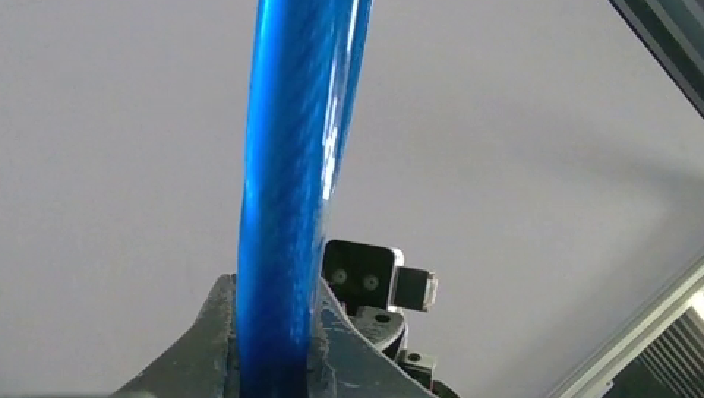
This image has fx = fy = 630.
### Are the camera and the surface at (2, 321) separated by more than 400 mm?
Yes

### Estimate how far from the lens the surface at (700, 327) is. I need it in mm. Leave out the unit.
4150

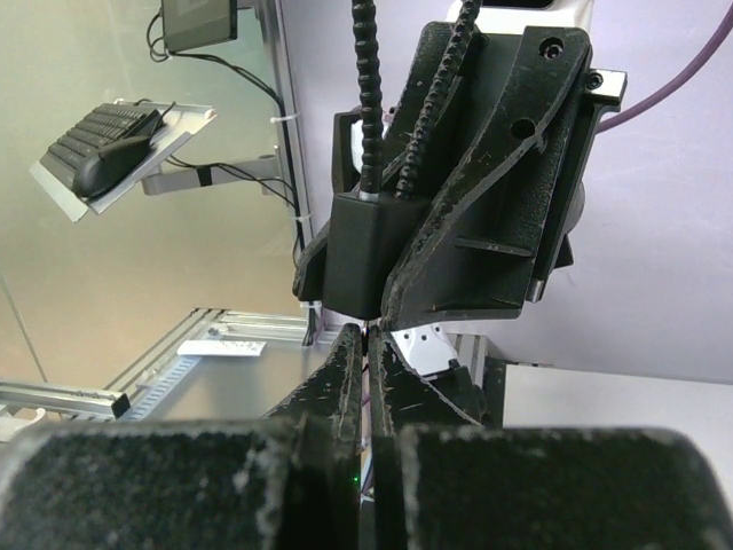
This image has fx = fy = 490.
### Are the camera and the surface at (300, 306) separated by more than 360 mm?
Yes

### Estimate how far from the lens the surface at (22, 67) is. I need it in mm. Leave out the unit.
1023

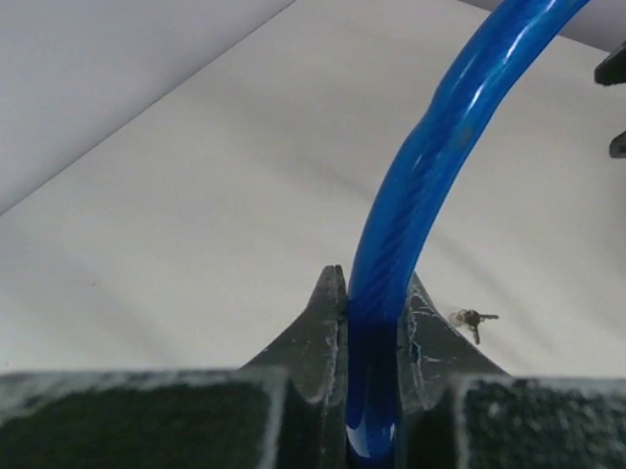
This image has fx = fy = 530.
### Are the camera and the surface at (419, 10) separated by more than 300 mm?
Yes

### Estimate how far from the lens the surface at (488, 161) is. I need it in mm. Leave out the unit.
603

